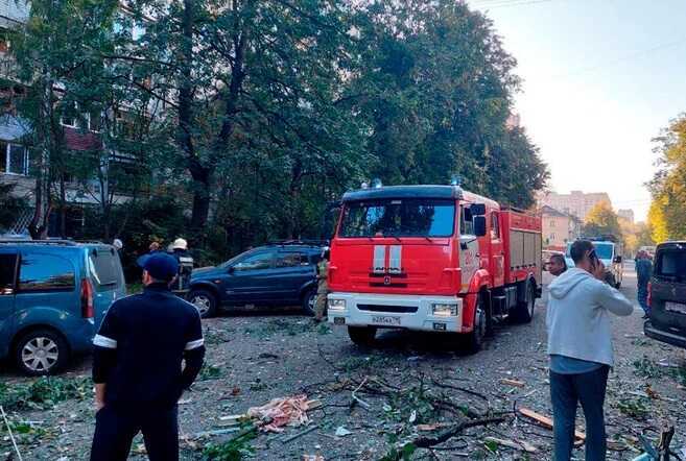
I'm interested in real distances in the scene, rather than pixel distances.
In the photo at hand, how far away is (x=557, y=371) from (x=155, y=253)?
3019 mm

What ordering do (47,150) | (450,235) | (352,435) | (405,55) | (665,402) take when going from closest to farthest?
1. (352,435)
2. (665,402)
3. (450,235)
4. (47,150)
5. (405,55)

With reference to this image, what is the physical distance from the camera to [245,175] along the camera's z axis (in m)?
20.0

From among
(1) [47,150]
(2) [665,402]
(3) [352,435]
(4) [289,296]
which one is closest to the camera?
(3) [352,435]

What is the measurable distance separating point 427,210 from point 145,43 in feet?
44.4

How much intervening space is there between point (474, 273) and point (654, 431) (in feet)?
11.9

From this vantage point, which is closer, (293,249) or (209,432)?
(209,432)

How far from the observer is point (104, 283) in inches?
332

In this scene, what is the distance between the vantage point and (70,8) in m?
17.1

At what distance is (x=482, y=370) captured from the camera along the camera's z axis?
7922 mm

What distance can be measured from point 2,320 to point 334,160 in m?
12.6

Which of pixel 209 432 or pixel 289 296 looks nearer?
pixel 209 432

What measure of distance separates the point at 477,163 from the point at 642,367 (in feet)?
75.8

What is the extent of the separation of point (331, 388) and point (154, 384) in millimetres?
3917

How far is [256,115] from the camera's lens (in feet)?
64.3

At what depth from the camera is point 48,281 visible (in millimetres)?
7941

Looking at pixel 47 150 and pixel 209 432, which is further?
pixel 47 150

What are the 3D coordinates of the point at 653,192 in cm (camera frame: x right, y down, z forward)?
(2467, -303, 4328)

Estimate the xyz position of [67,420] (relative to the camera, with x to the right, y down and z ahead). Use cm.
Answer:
(-299, 207, 590)

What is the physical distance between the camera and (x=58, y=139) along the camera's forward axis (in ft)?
58.0

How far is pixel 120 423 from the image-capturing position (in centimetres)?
312

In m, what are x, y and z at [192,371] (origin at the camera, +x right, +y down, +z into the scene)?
(-0.95, 0.89, 3.42)

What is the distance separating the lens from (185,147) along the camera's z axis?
1884 centimetres
